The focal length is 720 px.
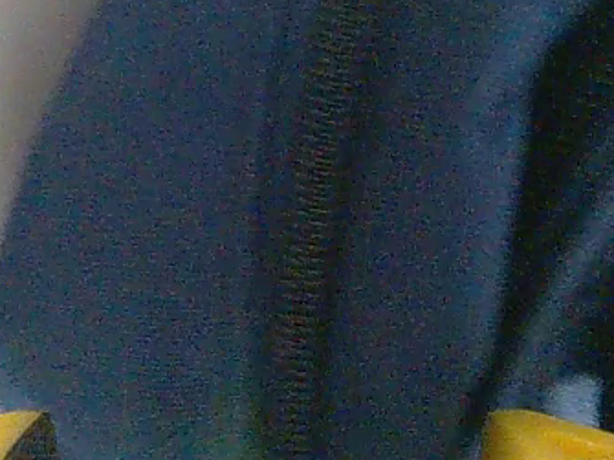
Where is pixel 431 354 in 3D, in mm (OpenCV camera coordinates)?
(16, 16, 95)

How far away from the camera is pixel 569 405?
112 millimetres

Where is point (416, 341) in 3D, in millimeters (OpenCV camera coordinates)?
(14, 14, 95)

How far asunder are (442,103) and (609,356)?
0.165ft

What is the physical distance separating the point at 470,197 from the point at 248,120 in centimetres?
2.9

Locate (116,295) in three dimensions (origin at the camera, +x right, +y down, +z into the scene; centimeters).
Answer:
(-2.8, 0.9, 10.4)

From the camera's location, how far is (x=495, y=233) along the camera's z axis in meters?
0.089

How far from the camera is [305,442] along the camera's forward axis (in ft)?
0.328

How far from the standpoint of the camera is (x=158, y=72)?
95 mm

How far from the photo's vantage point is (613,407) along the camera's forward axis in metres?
0.111

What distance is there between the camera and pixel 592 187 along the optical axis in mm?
94

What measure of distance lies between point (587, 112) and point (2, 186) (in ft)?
0.362

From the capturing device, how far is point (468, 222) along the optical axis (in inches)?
3.49

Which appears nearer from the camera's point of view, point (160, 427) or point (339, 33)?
point (339, 33)

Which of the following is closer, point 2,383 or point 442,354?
point 442,354

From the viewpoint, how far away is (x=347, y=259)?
93mm

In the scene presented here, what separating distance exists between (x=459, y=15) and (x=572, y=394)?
0.061m

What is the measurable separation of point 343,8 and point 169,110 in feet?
0.090

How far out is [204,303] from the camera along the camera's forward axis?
9.8 cm

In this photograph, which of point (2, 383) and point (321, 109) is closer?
point (321, 109)

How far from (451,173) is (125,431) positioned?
0.062m
